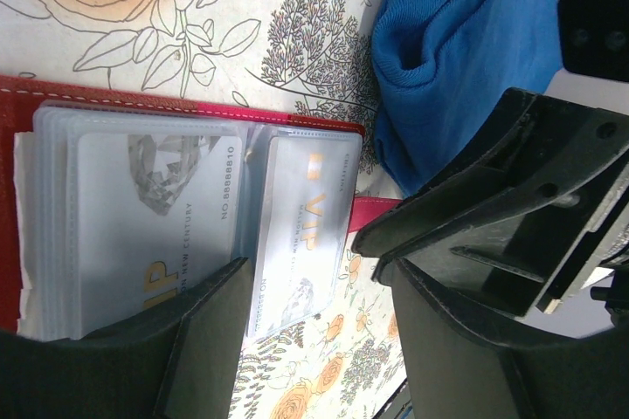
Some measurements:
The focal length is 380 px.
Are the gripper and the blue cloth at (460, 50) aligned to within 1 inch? No
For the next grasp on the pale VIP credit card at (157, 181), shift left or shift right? left
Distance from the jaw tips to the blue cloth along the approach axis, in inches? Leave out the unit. 4.5
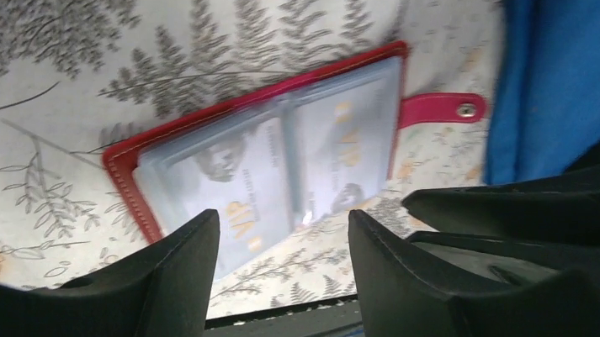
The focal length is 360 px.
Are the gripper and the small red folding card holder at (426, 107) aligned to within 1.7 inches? No
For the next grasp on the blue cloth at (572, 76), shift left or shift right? right
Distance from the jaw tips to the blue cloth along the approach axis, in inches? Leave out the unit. 5.1
